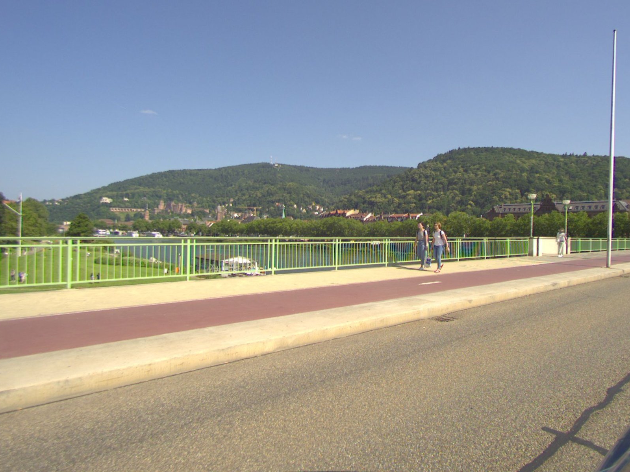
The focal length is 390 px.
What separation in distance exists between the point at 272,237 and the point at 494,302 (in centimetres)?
601

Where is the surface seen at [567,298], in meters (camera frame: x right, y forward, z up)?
(6.02, 9.13, -1.44)

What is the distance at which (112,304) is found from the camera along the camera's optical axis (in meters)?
6.83

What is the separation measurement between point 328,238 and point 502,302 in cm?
555

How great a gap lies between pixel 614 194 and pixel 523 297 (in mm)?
10780

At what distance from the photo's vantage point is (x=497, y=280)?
35.2 ft

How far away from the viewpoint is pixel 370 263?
13.7 meters

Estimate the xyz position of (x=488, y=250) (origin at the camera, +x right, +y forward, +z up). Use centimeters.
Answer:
(848, 1887, -71)

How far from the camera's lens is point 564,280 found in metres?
11.4

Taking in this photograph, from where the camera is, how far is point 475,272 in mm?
12671

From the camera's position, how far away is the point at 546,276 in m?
12.2

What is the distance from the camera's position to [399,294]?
8.26 m

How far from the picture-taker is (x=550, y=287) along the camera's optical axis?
10645 mm

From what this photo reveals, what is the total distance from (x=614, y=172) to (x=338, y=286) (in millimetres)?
14574

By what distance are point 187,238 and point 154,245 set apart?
0.76 m

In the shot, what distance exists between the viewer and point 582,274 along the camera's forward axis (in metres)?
13.0

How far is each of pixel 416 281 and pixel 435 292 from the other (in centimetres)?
174

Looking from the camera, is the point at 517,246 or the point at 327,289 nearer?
the point at 327,289

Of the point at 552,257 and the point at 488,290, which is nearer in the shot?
the point at 488,290

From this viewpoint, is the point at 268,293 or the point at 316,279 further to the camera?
the point at 316,279

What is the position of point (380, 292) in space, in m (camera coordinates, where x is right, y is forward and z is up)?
(1.43, 8.52, -1.18)

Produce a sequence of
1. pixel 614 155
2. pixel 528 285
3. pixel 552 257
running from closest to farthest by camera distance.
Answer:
pixel 528 285
pixel 614 155
pixel 552 257

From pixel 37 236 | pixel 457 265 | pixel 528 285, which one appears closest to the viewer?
pixel 37 236
